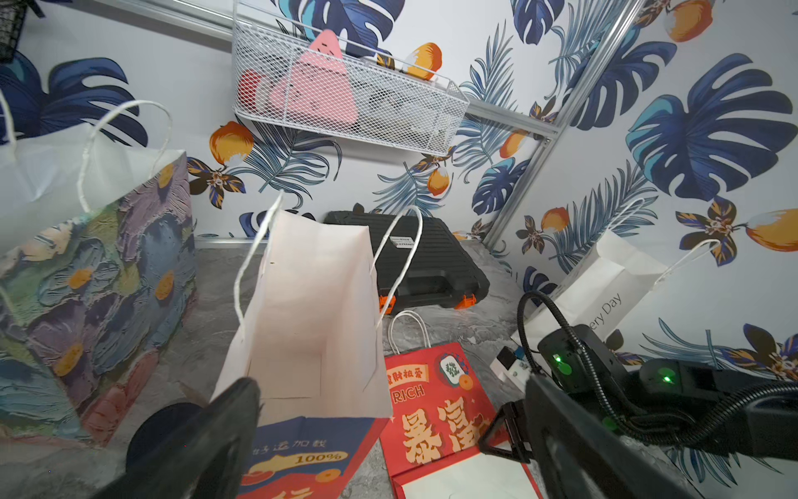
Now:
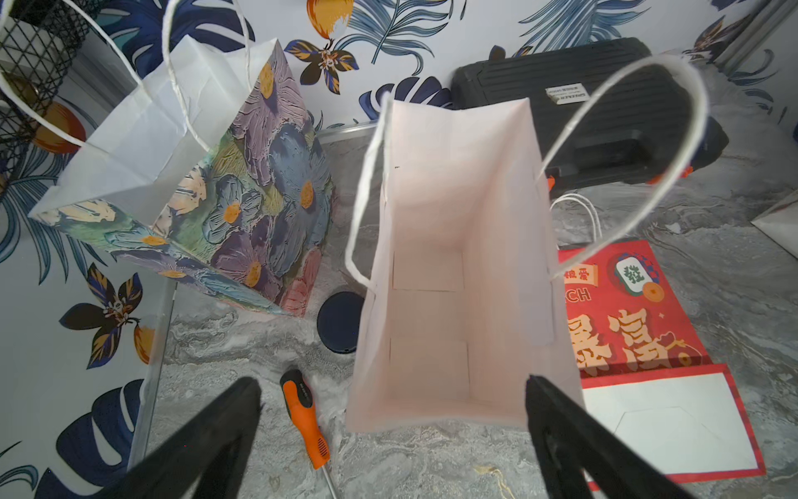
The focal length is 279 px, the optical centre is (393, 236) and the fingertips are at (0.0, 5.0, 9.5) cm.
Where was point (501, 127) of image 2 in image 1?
[353, 242]
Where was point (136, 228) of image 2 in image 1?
out of view
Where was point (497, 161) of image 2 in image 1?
[351, 267]
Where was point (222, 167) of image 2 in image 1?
[93, 230]
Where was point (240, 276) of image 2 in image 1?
[52, 356]
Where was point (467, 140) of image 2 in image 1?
[330, 247]
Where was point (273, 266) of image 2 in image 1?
[96, 357]
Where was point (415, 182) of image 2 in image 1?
[286, 279]
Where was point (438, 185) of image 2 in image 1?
[305, 283]
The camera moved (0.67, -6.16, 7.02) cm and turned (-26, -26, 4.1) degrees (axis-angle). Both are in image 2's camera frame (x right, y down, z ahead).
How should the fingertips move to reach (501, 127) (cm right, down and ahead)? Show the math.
Match in image 1: (353, 242)
Lens distortion: small, but non-square pixels can throw off triangulation
Estimated depth ≈ 23.9 cm
Right of the camera ≈ 9.2 cm
Down from the camera ≈ -8.7 cm
From the fingertips = (right, down, depth) - fingertips = (9.2, -8.7, 23.9) - (0.0, 5.0, 9.5) = (9.2, -13.7, 14.4) cm
Between the fingers? no
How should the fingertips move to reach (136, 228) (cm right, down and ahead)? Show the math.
Match in image 1: out of view, so can't triangulate
Estimated depth ≈ 21.4 cm
Right of the camera = (x - centre x) * depth / focal length = (136 - 393) * 21.4 / 279 = -19.7 cm
Down from the camera = (y - centre y) * depth / focal length = (228 - 236) * 21.4 / 279 = -0.6 cm
From the fingertips = (right, down, depth) - fingertips = (-19.7, -0.6, 21.4) - (0.0, 5.0, 9.5) = (-19.7, -5.6, 11.9) cm
Between the fingers? no
